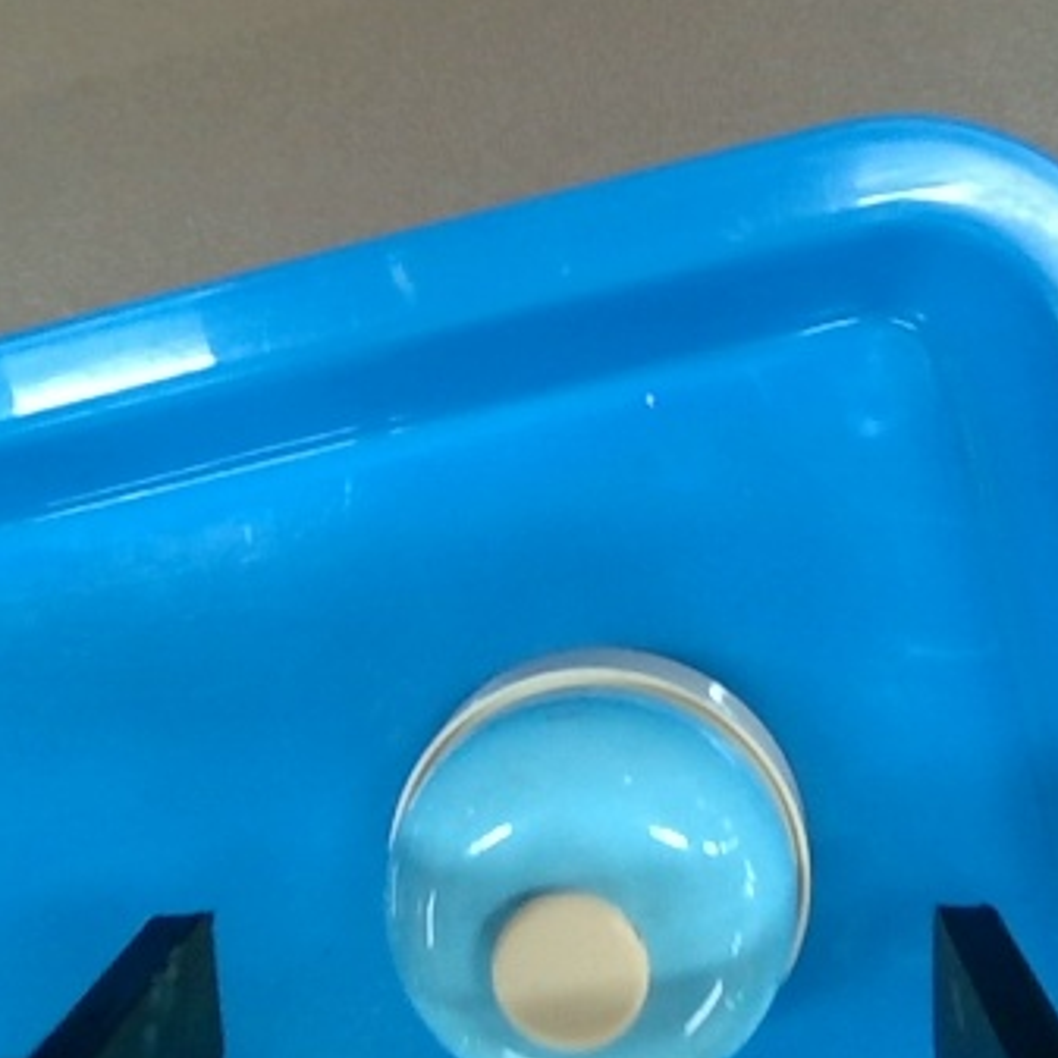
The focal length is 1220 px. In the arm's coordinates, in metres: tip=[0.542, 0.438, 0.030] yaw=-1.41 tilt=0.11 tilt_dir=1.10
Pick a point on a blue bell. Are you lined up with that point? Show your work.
Blue bell: pixel (594, 918)
Where the gripper would land: (574, 930)
Gap right in the image ≈ 0.004 m
Gap up in the image ≈ 0.007 m
Image right, in the arm's axes = (cos(yaw), sin(yaw)) = (cos(-1.41), sin(-1.41)) = (0.160, -0.987)
Image up, in the arm's axes = (-sin(yaw), cos(yaw)) = (0.987, 0.160)
Move = gap right × image right + gap up × image up = 0.004 × (0.160, -0.987) + 0.007 × (0.987, 0.160) = (0.008, -0.003) m
New position = tip + move = (0.542, 0.438) + (0.008, -0.003) = (0.550, 0.435) m
Distance to move = √(0.008² + (-0.003)²) = 0.009 m
Lined up (within 0.02 m)? 0.009 < 0.02, so yes
